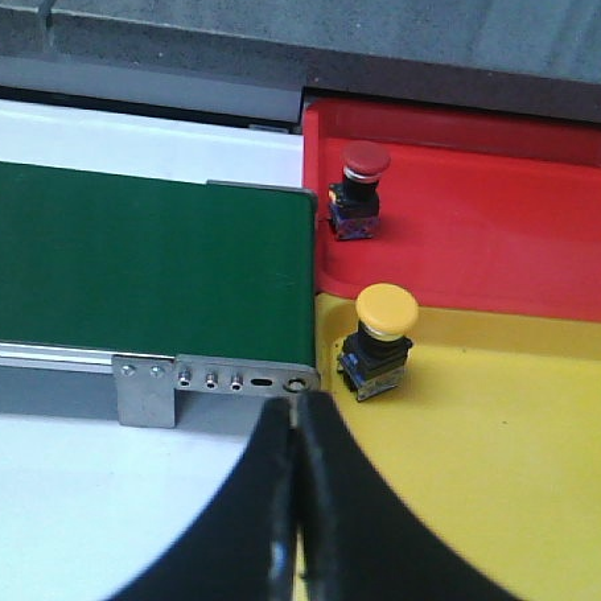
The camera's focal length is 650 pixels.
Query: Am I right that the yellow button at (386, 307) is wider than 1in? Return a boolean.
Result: True
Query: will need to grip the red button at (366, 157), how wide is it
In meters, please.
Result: The real-world width of the red button at (366, 157) is close to 0.034m.
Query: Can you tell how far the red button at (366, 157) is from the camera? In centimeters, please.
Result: The red button at (366, 157) lies at roughly 48.5cm from the camera.
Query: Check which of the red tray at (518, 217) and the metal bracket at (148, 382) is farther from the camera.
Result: Comparing the red tray at (518, 217) with the metal bracket at (148, 382), the object at greater depth is the red tray.
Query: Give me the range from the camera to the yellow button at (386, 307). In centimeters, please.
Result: The camera is separated from the yellow button at (386, 307) by 38.4cm.
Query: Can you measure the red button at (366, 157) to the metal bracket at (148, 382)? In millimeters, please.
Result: From the red button at (366, 157) to the metal bracket at (148, 382) it is 233mm.
